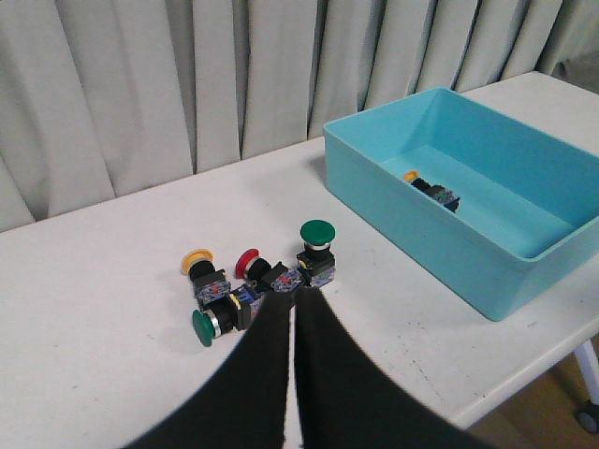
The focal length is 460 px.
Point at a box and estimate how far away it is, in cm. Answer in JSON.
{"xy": [520, 229], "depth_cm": 59.0}
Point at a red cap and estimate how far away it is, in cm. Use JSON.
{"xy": [253, 253], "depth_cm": 49.3}
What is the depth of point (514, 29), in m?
0.855
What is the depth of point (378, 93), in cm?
74.8
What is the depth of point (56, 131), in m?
0.548
